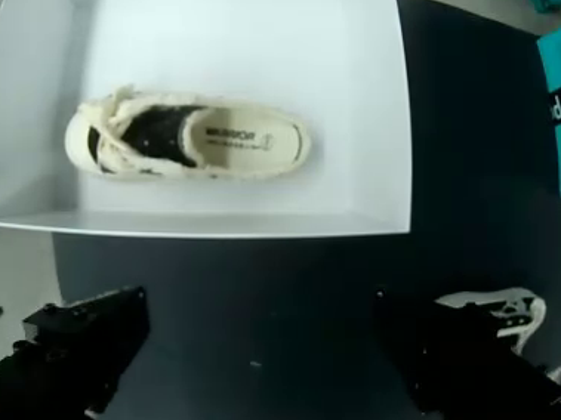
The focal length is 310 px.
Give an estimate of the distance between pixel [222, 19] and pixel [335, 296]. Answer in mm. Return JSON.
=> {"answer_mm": 357}
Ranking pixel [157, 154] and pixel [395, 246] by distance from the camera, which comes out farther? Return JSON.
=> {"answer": "pixel [395, 246]"}
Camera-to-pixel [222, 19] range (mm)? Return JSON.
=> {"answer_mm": 319}
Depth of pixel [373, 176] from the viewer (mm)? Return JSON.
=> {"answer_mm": 279}
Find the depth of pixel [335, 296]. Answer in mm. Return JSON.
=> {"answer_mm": 360}
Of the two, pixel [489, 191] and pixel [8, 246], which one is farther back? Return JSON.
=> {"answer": "pixel [8, 246]"}
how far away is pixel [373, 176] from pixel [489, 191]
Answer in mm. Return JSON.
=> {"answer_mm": 226}
